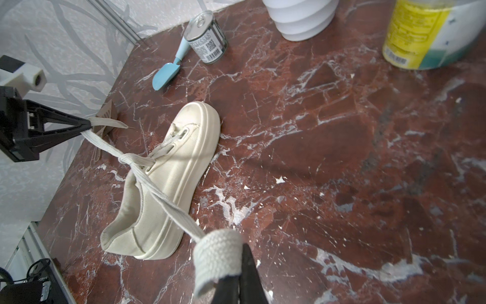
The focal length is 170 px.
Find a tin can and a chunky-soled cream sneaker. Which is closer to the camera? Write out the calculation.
Tin can: pixel (205, 37), depth ~ 34.6 cm
Chunky-soled cream sneaker: pixel (142, 234), depth ~ 22.6 cm
Depths: 22.6 < 34.6
Closer: chunky-soled cream sneaker
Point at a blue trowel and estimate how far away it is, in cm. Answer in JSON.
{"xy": [171, 68], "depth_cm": 45.3}
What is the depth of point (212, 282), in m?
0.07
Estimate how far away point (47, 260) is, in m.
0.43
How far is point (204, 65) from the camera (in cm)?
40.8
